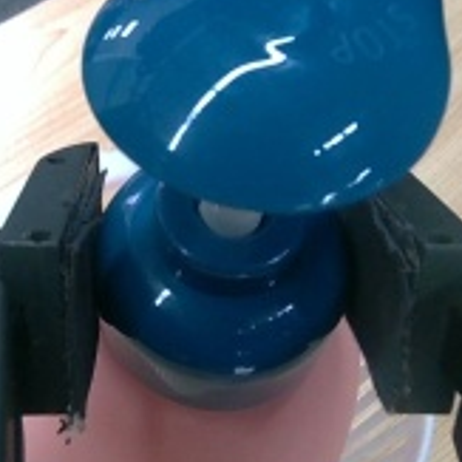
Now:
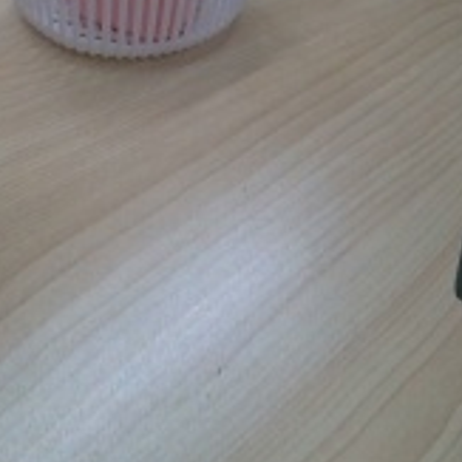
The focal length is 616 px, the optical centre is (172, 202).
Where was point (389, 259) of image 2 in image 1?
out of view
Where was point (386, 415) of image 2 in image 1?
out of view
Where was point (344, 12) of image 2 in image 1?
out of view
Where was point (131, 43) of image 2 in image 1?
out of view
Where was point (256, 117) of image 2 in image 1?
out of view
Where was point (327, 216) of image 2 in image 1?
out of view
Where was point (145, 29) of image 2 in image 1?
out of view
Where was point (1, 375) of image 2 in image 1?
out of view
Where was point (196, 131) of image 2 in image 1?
out of view
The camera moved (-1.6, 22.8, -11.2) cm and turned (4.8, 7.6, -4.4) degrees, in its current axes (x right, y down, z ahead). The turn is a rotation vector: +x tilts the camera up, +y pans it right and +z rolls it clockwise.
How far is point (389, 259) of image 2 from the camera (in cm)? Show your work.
Same point in image 1: out of view, so can't triangulate
Estimated depth ≈ 25.0 cm
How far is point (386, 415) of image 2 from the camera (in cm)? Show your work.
Same point in image 1: out of view, so can't triangulate
Estimated depth ≈ 21.0 cm
